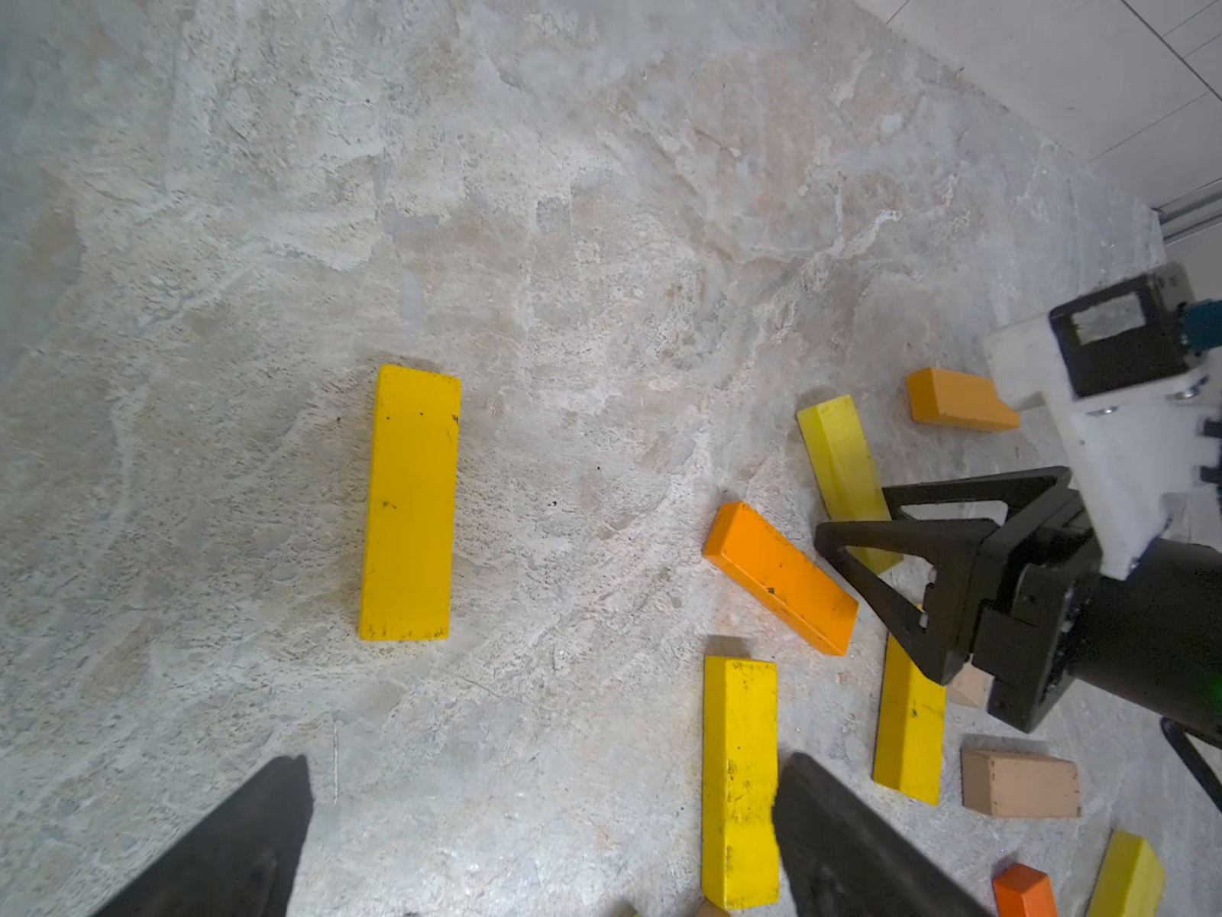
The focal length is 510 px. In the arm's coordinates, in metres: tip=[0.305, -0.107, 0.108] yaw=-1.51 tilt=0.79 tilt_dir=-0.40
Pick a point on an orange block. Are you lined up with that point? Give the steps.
Orange block: pixel (748, 549)
Spot straight below the gripper: (432, 695)
Offset right in the picture ≈ 0.134 m
Offset up in the picture ≈ 0.050 m
Picture right, in the arm's axes = (cos(yaw), sin(yaw)) = (cos(-1.51), sin(-1.51)) = (0.061, -0.998)
Picture up, in the arm's axes = (-sin(yaw), cos(yaw)) = (0.998, 0.061)
Move = offset right × picture right + offset up × picture up = 0.134 × (0.061, -0.998) + 0.050 × (0.998, 0.061) = (0.058, -0.131) m
New position = tip + move = (0.305, -0.107) + (0.058, -0.131) = (0.363, -0.238) m
Distance to move = √(0.058² + (-0.131)²) = 0.143 m
Lined up (within 0.02 m)? 0.143 ≥ 0.02, so no
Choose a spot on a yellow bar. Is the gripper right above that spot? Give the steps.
Yellow bar: pixel (910, 711)
Spot straight below the gripper: (432, 695)
Offset right in the picture ≈ 0.234 m
Offset up in the picture ≈ -0.021 m
Picture right, in the arm's axes = (cos(yaw), sin(yaw)) = (cos(-1.51), sin(-1.51)) = (0.061, -0.998)
Picture up, in the arm's axes = (-sin(yaw), cos(yaw)) = (0.998, 0.061)
Move = offset right × picture right + offset up × picture up = 0.234 × (0.061, -0.998) + (-0.021) × (0.998, 0.061) = (-0.007, -0.235) m
New position = tip + move = (0.305, -0.107) + (-0.007, -0.235) = (0.298, -0.342) m
Distance to move = √((-0.007)² + (-0.235)²) = 0.235 m
Lined up (within 0.02 m)? 0.235 ≥ 0.02, so no
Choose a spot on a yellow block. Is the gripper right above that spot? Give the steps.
Yellow block: pixel (417, 406)
Spot straight below the gripper: (432, 695)
Offset right in the picture ≈ -0.012 m
Offset up in the picture ≈ 0.093 m
Picture right, in the arm's axes = (cos(yaw), sin(yaw)) = (cos(-1.51), sin(-1.51)) = (0.061, -0.998)
Picture up, in the arm's axes = (-sin(yaw), cos(yaw)) = (0.998, 0.061)
Move = offset right × picture right + offset up × picture up = -0.012 × (0.061, -0.998) + 0.093 × (0.998, 0.061) = (0.092, 0.018) m
New position = tip + move = (0.305, -0.107) + (0.092, 0.018) = (0.397, -0.089) m
Distance to move = √(0.092² + 0.018²) = 0.094 m
Lined up (within 0.02 m)? 0.094 ≥ 0.02, so no
